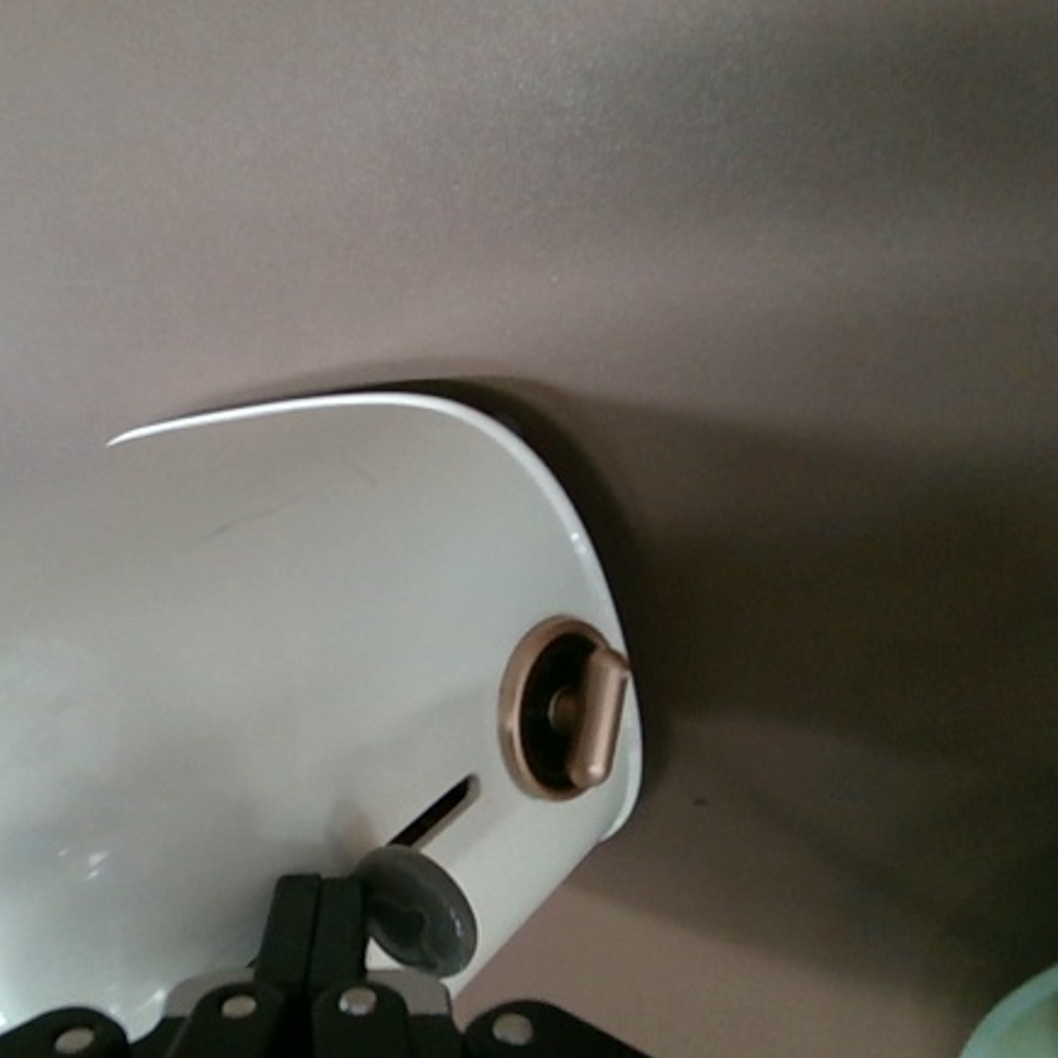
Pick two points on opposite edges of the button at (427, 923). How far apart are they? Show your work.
True size ≈ 2.4 cm
Edge pixels: (363, 859), (468, 964)
Size in pixels = √((468 - 363)² + (964 - 859)²) = 148 px
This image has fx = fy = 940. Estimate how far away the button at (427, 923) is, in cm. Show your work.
Depth = focal length × true size / size in pixels = 940 × 2.4 / 148 = 15.2 cm
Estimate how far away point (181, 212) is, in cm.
28.5
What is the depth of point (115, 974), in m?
0.144
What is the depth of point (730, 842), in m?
0.245
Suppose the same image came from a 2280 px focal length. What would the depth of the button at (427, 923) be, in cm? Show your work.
Depth = focal length × true size / size in pixels = 2280 × 2.4 / 148 = 37.0 cm
